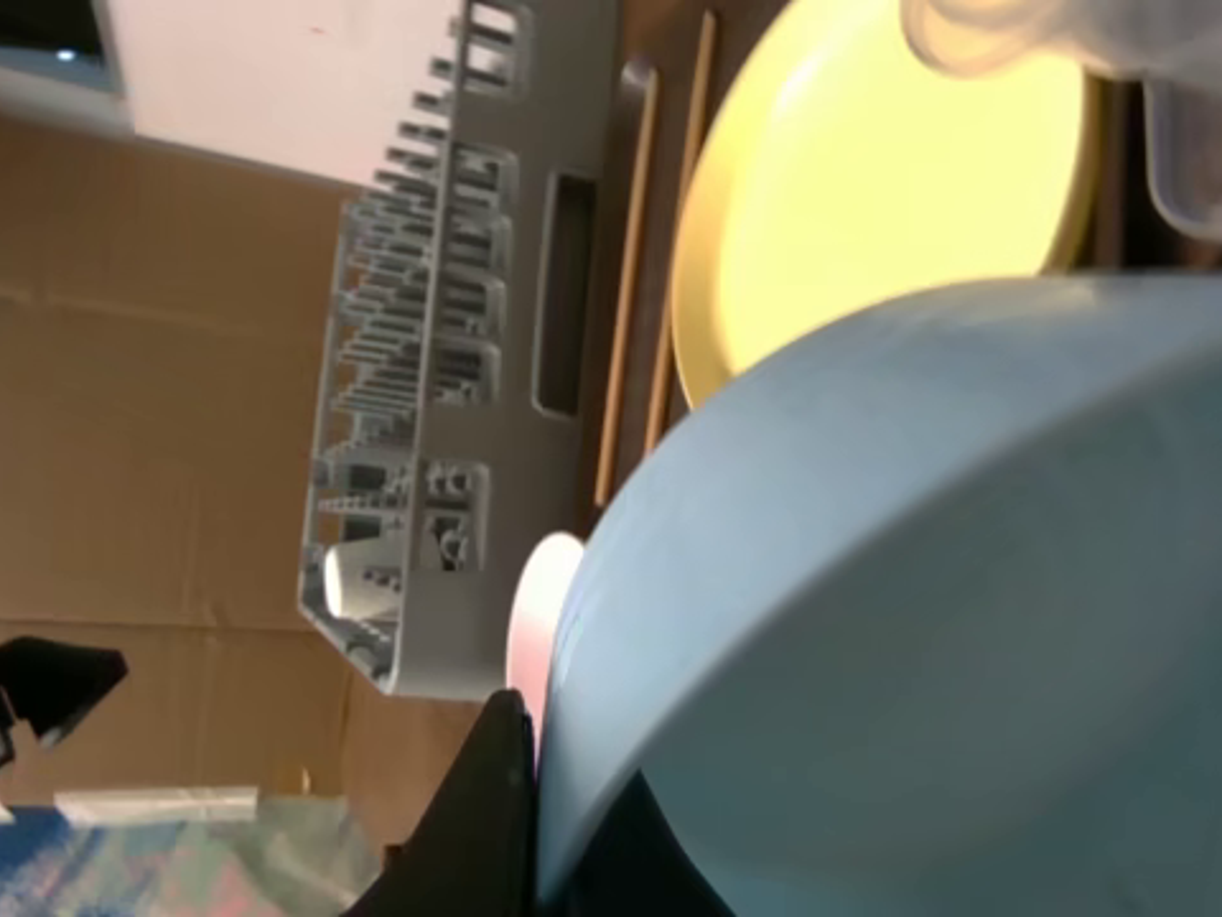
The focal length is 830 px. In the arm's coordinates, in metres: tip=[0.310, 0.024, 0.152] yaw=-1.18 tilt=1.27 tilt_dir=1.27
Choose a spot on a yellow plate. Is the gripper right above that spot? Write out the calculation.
Yellow plate: at (889, 182)
Spot straight below the gripper: (973, 736)
Offset right in the image ≈ -0.093 m
Offset up in the image ≈ 0.165 m
Image right, in the arm's axes = (cos(yaw), sin(yaw)) = (cos(-1.18), sin(-1.18)) = (0.381, -0.925)
Image up, in the arm's axes = (-sin(yaw), cos(yaw)) = (0.925, 0.381)
Move = offset right · image right + offset up · image up = -0.093 · (0.381, -0.925) + 0.165 · (0.925, 0.381) = (0.117, 0.149) m
Target = tip + move = (0.310, 0.024) + (0.117, 0.149) = (0.427, 0.173) m
Distance to move = √(0.117² + 0.149²) = 0.189 m
Lined up (within 0.02 m)? 0.189 ≥ 0.02, so no
